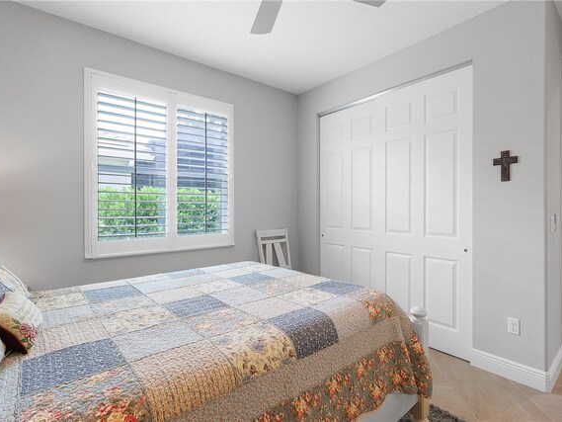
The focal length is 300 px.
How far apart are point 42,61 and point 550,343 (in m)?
4.23

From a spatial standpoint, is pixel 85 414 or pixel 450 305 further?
pixel 450 305

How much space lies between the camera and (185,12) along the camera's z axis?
7.61 ft

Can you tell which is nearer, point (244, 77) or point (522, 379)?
point (522, 379)

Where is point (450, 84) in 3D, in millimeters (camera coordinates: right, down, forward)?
(1445, -1074, 2535)

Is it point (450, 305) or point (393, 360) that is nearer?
point (393, 360)

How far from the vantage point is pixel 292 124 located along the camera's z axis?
157 inches

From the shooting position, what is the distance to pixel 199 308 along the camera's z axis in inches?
59.7

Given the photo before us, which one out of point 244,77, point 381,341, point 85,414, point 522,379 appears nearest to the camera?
point 85,414

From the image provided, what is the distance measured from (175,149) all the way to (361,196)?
1979 millimetres

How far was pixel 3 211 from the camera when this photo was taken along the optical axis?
2194 mm

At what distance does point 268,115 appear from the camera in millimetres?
3725

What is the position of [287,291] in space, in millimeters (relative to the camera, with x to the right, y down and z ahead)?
(43, 470, 1787)

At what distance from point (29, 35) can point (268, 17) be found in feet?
6.10

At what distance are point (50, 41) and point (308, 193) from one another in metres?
2.82

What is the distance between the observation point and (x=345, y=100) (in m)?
3.39

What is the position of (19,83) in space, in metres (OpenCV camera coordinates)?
(-1.89, -0.92, 2.26)

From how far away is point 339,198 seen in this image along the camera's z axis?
11.6 ft

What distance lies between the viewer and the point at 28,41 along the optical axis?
2291 millimetres

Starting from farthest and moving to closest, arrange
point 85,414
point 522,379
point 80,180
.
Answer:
1. point 80,180
2. point 522,379
3. point 85,414

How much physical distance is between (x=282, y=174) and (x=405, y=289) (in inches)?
77.2

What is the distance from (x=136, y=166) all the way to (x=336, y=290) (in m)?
2.08

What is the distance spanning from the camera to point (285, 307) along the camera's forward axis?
1.49 m
